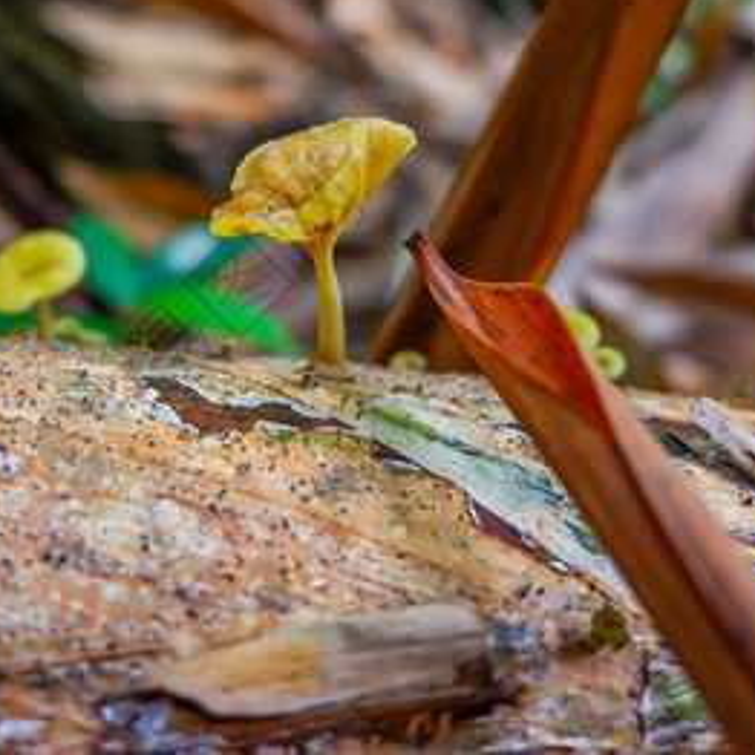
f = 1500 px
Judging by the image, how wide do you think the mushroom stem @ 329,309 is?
0.1 in
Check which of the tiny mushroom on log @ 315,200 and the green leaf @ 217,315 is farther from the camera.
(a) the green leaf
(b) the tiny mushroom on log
a
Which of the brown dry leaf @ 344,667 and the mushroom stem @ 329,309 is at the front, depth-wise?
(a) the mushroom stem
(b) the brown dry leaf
b
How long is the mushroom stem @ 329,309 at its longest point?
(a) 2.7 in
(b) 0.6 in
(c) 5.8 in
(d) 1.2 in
b
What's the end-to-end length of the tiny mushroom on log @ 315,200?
1.0 in
